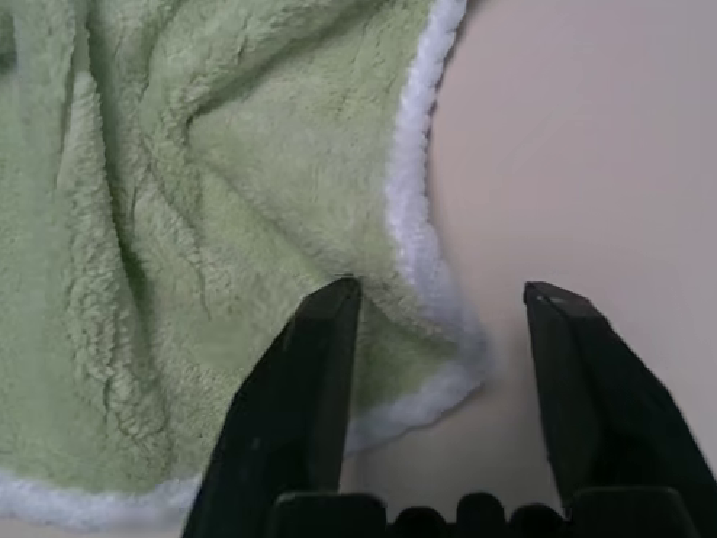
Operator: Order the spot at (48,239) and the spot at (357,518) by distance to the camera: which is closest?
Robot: the spot at (357,518)
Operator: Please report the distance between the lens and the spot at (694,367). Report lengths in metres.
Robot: ~0.157 m
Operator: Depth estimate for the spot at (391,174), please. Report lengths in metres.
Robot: ~0.141 m
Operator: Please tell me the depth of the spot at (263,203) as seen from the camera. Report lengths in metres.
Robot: ~0.140 m
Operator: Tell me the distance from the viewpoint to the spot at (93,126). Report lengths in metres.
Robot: ~0.136 m
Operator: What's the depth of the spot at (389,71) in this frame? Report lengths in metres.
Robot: ~0.154 m
